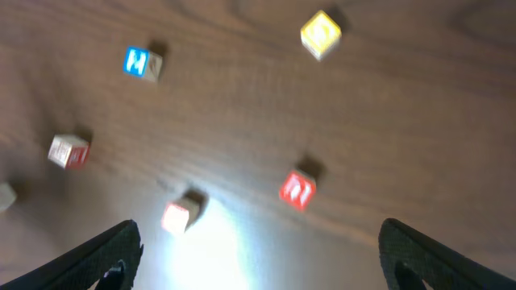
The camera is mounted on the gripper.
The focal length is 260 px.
Relative to the camera, the block at pixel (321, 33) sits at a depth of 26.4 centimetres.
From the hand's current position, the block at pixel (321, 33) is to the right.
To face the block at pixel (321, 33) head-on, the arm should shift in its camera frame up.
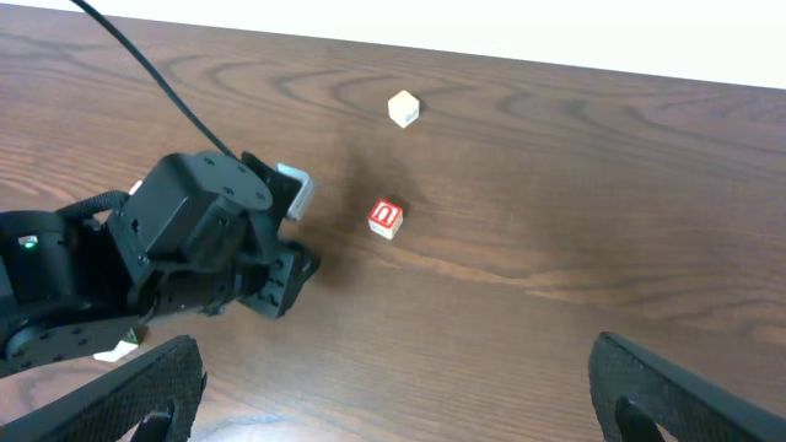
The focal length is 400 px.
Relative to the camera, the block at pixel (386, 216) sits at a depth of 45.7 centimetres.
